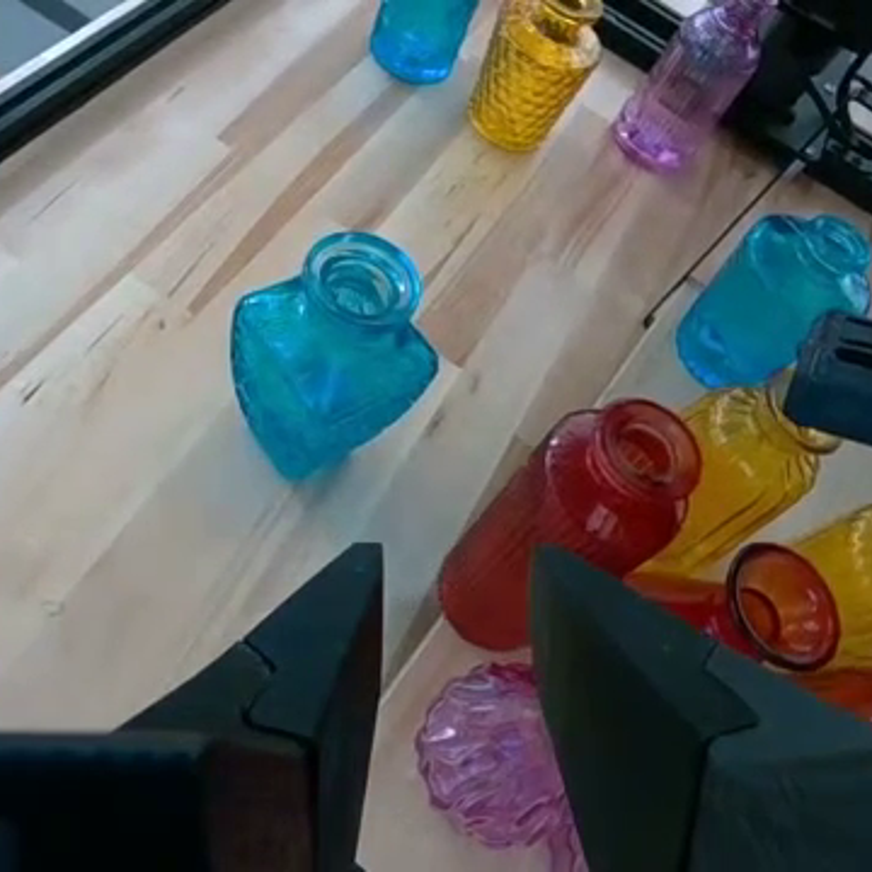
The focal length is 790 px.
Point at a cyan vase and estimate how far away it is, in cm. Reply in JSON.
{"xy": [330, 352], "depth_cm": 30.7}
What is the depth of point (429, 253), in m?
0.489
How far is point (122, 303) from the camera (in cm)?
40.8
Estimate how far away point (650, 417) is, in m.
0.244
